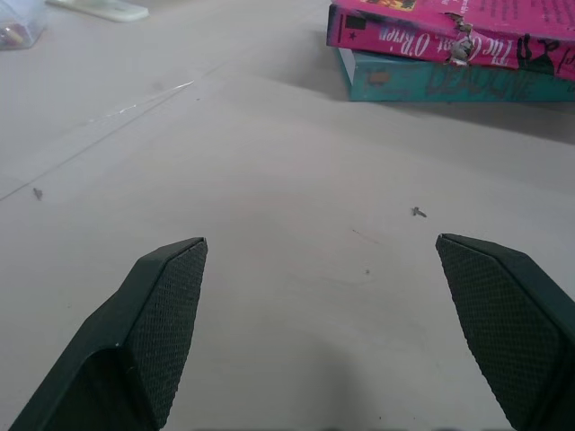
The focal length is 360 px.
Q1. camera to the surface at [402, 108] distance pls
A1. 26.4 centimeters

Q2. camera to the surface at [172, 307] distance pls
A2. 7.6 centimeters

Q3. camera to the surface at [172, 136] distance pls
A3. 23.2 centimeters

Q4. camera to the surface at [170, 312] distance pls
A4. 7.5 centimeters

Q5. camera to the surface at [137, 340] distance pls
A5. 6.2 centimeters

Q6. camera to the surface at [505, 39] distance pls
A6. 22.8 centimeters

